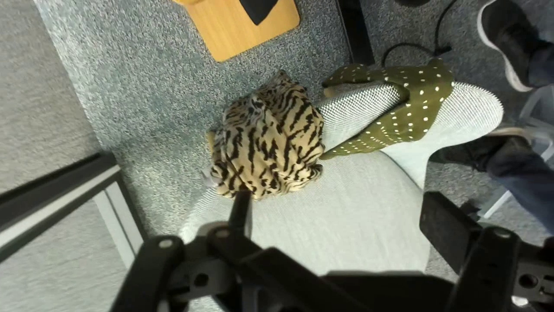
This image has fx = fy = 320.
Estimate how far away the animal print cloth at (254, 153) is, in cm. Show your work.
Real size ≈ 11.2 cm
Edges: (213, 181), (317, 111)
Size in pixels = √((317 − 213)² + (181 − 111)²) = 125 px
Distance = focal length × real size / size in pixels = 320 × 11.2 / 125 = 28.7 cm
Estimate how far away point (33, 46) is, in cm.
101.4
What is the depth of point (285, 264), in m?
0.09
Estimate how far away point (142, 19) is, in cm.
103.4
